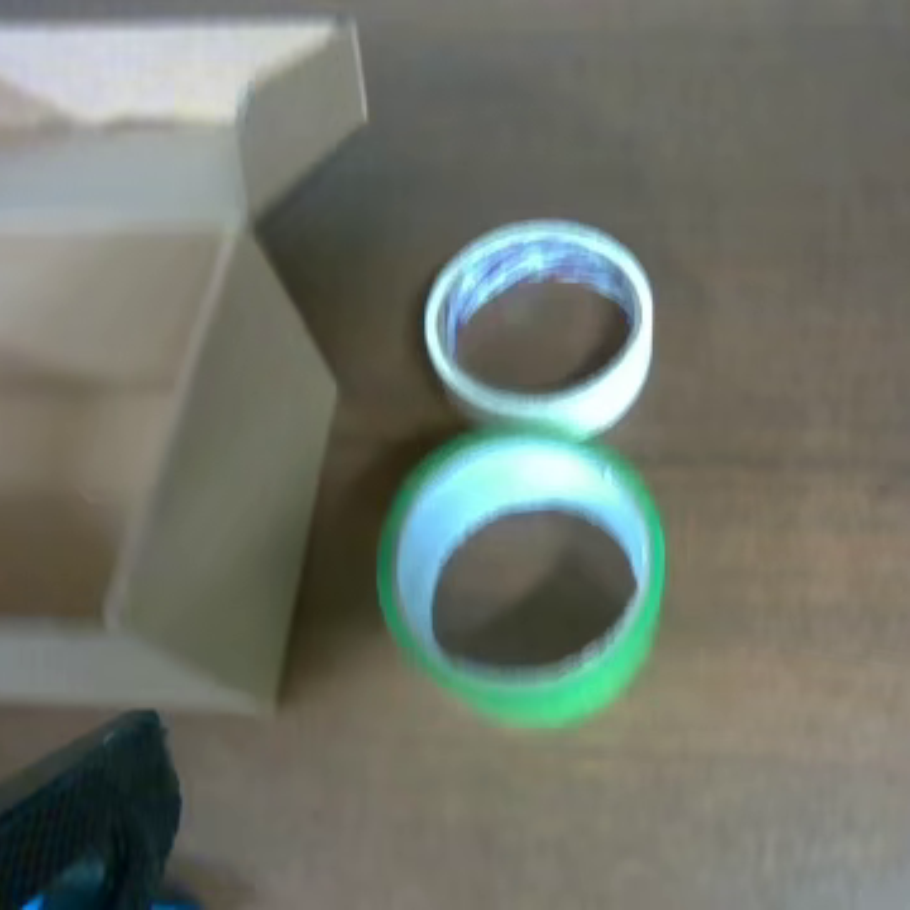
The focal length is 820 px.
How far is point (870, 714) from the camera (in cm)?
27.6
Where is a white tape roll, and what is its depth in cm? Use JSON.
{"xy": [537, 251], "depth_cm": 35.4}
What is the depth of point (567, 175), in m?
0.39
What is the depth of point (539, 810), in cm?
26.8
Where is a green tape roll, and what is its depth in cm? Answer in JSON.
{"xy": [509, 471], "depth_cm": 28.7}
